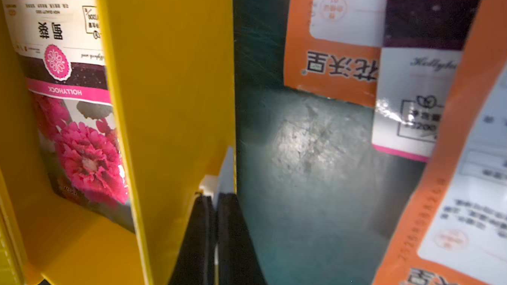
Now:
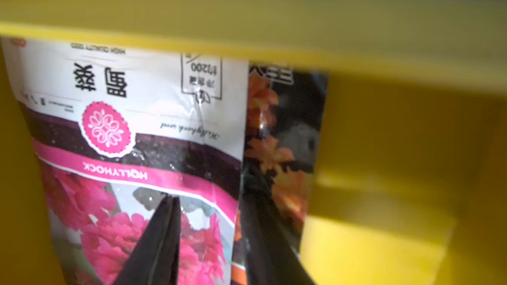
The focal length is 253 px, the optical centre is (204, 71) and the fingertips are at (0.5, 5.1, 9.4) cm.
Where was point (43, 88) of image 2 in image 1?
[25, 40]
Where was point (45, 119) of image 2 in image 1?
[28, 60]
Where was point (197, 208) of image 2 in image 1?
[110, 112]
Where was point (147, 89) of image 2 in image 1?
[71, 33]
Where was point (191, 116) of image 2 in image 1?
[94, 48]
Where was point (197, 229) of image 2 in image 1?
[112, 129]
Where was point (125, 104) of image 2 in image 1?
[63, 44]
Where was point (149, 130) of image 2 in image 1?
[77, 60]
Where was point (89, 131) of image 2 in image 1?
[48, 64]
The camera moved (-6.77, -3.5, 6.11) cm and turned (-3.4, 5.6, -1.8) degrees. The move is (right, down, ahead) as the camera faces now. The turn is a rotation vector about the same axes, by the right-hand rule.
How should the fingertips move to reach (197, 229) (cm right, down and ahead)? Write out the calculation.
Same point in image 1: (112, 129)
Lens distortion: small
Corrected for the turn = (112, 129) rotated by (3.4, -5.6, 1.8) degrees = (83, 112)
Parallax in y = 112 − 229 = -117 px
Pixels from centre = 112 − 71 = 41 px
Depth = (focal length × move down − pixels from centre × move ahead) / parallax = (253 × (-3.5) − 41 × 6.11) / (-117) = (-885.5 − 250.51) / (-117) = -1136.01 / (-117) = 9.7 cm
Right of the camera ≈ -0.3 cm
Down from the camera ≈ 5.7 cm
Offset = (right, down, depth) − fingertips = (-0.3, 5.7, 9.7) − (0.5, 5.1, 9.4) = (-0.8, 0.6, 0.3) cm
Between the fingers? yes
